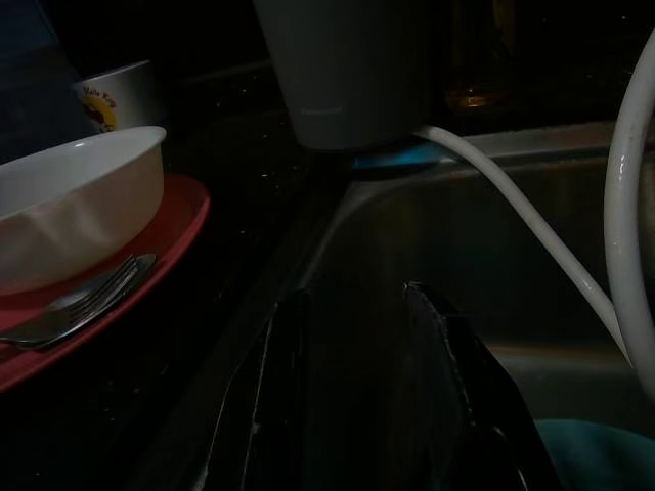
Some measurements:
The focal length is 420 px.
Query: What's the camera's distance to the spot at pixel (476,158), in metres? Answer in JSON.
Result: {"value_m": 0.279}
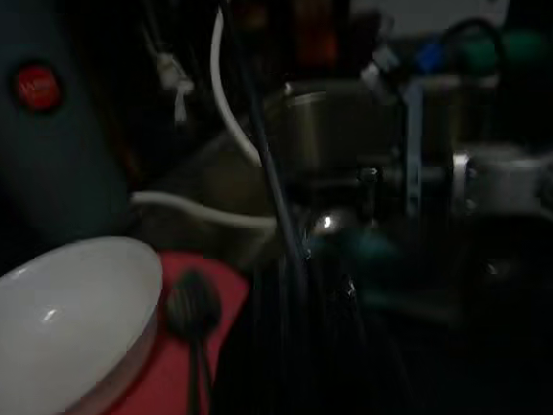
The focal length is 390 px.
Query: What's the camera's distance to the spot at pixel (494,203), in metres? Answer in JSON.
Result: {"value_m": 0.306}
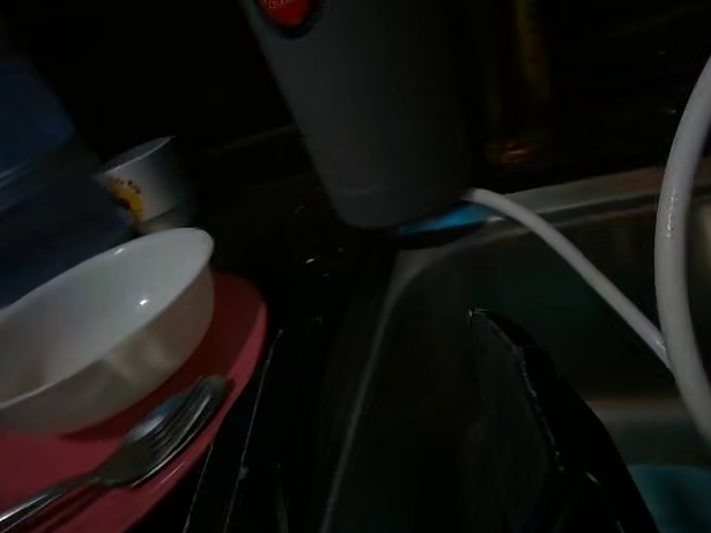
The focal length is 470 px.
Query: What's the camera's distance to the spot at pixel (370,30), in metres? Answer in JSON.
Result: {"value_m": 0.250}
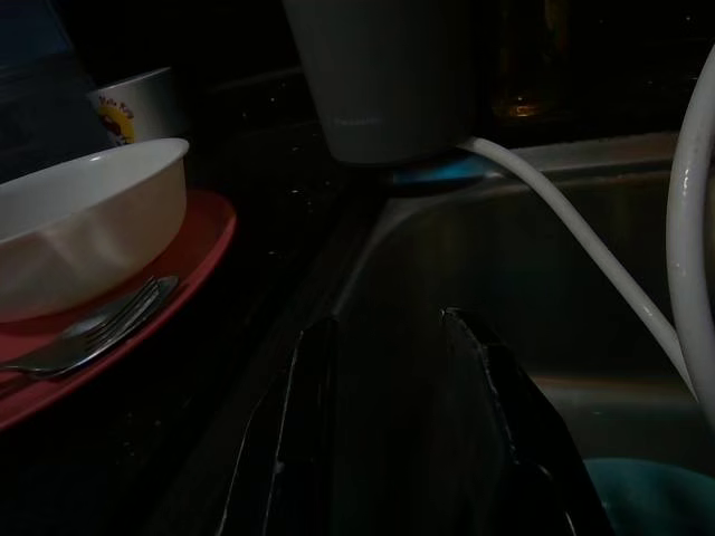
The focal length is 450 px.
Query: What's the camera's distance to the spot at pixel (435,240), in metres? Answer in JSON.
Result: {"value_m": 0.295}
